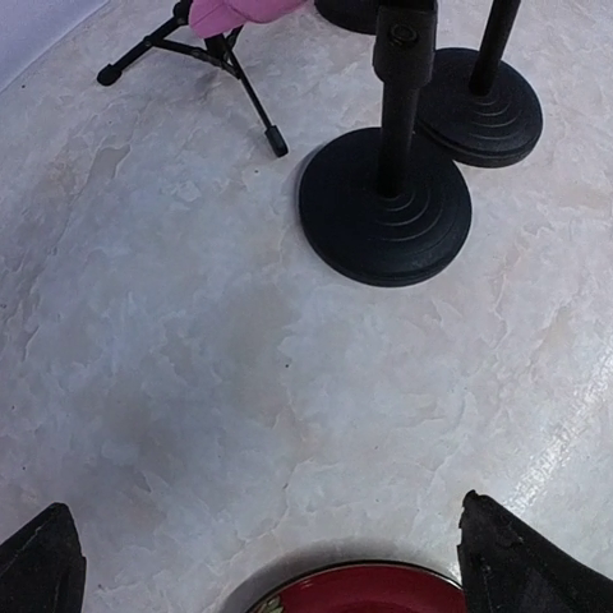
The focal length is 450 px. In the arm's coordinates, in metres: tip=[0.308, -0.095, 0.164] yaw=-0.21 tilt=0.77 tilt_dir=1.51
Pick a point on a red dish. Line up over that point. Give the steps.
Red dish: pixel (360, 586)
Spot straight below the gripper: (307, 480)
Offset right in the image: about 0.029 m
Offset up in the image: about -0.062 m
Image right, in the arm's axes = (cos(yaw), sin(yaw)) = (cos(-0.21), sin(-0.21)) = (0.978, -0.208)
Image up, in the arm's axes = (-sin(yaw), cos(yaw)) = (0.208, 0.978)
Move = offset right * image right + offset up * image up = 0.029 * (0.978, -0.208) + (-0.062) * (0.208, 0.978) = (0.015, -0.067) m
Target = tip + move = (0.308, -0.095) + (0.015, -0.067) = (0.323, -0.162) m
Length of the move = sqrt(0.015^2 + (-0.067)^2) = 0.069 m
Lined up already (within 0.02 m)? 0.069 >= 0.02, so no
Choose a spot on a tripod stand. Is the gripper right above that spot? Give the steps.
Tripod stand: pixel (219, 47)
Spot straight below the gripper: (307, 480)
Offset right in the image: about -0.051 m
Offset up in the image: about 0.304 m
Image right, in the arm's axes = (cos(yaw), sin(yaw)) = (cos(-0.21), sin(-0.21)) = (0.978, -0.208)
Image up, in the arm's axes = (-sin(yaw), cos(yaw)) = (0.208, 0.978)
Move = offset right * image right + offset up * image up = -0.051 * (0.978, -0.208) + 0.304 * (0.208, 0.978) = (0.013, 0.308) m
Target = tip + move = (0.308, -0.095) + (0.013, 0.308) = (0.321, 0.213) m
Length of the move = sqrt(0.013^2 + 0.308^2) = 0.308 m
Lined up (within 0.02 m)? 0.308 >= 0.02, so no
